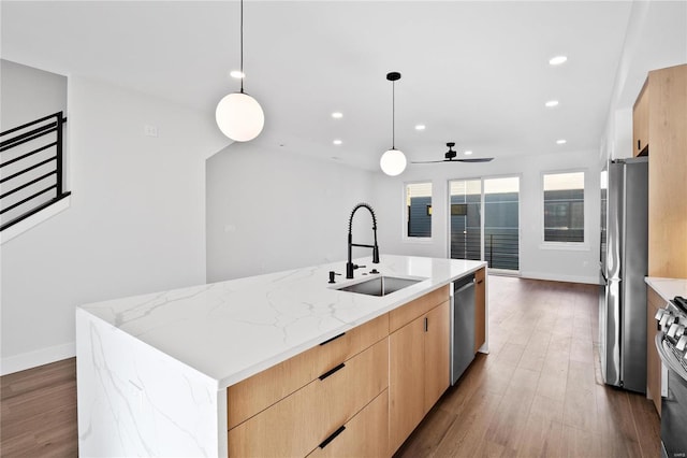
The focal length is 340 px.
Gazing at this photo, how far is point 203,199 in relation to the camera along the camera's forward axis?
4211 mm

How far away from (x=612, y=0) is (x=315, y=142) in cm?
450

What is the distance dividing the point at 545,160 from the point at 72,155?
7.94 m

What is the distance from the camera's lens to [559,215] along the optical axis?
7.07 metres

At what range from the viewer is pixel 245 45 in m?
2.73

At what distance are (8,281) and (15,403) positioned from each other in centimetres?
111

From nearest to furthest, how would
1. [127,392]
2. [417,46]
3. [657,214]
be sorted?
[127,392] → [657,214] → [417,46]

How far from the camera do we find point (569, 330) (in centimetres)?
379

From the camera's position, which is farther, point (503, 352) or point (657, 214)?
point (503, 352)

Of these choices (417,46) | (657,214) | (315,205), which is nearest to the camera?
(657,214)

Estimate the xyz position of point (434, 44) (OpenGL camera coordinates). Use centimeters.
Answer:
(72, 147, -269)

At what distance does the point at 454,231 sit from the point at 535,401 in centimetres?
635

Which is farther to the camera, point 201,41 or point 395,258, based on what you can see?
point 395,258

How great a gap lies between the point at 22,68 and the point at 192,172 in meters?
1.97

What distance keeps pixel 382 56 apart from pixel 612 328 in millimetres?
2780

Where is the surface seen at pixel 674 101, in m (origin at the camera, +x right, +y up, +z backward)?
(2.31, 0.89, -2.36)

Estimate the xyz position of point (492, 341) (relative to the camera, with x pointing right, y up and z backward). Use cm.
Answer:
(154, -116, -350)

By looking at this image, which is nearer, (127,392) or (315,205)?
(127,392)

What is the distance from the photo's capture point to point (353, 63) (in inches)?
120

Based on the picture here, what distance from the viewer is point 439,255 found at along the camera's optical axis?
333 inches

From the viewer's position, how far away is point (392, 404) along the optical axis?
1656 millimetres

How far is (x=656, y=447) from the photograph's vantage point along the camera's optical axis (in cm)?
183

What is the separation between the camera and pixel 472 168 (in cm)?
793
